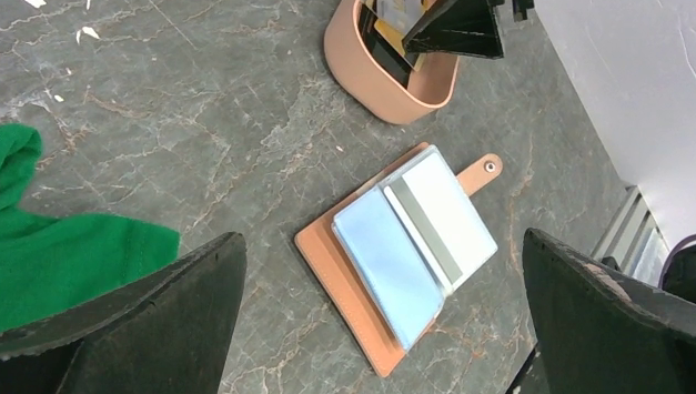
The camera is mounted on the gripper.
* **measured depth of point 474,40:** 13.4 inches
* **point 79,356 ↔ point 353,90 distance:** 11.5 inches
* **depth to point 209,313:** 4.8 inches
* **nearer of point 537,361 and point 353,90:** point 353,90
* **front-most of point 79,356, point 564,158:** point 79,356
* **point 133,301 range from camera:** 3.7 inches
